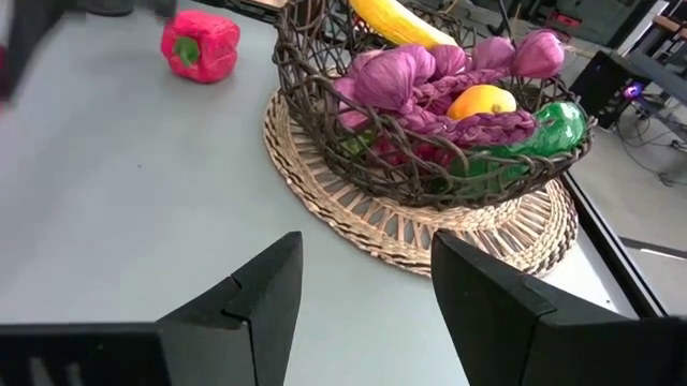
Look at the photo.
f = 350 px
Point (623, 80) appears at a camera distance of 251.9 centimetres.
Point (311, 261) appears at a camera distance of 26.6 centimetres.
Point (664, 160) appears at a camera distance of 255.7 centimetres.
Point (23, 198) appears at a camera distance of 24.2 centimetres.
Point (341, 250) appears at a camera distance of 28.1 centimetres.
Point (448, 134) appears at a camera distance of 25.8 centimetres.
